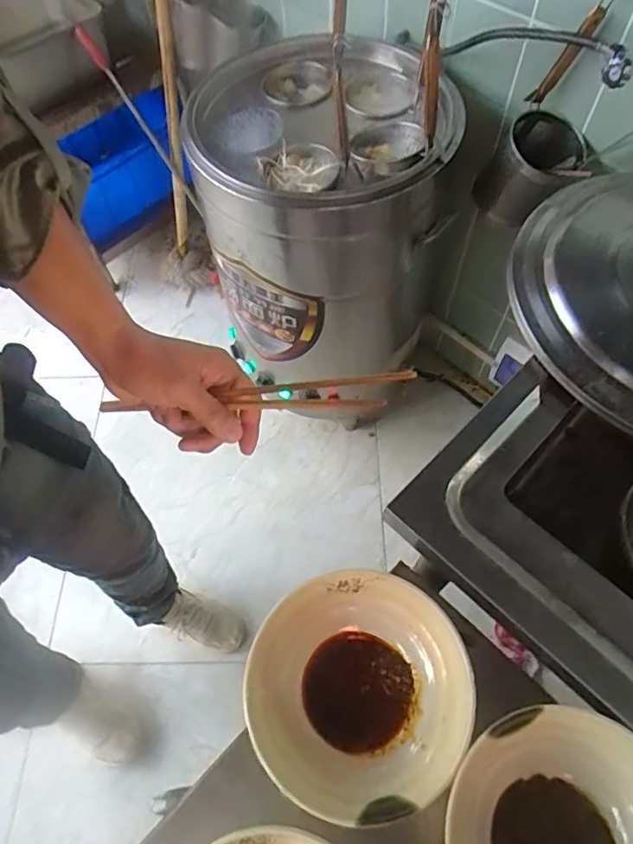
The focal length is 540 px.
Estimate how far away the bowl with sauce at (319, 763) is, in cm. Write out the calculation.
Edges: (352, 569), (352, 828)
True span: about 25.6 cm
Span in pixels = 828 - 569 = 259 px
Depth = focal length * true span / span in pixels = 540 * 25.6 / 259 = 53.4 cm
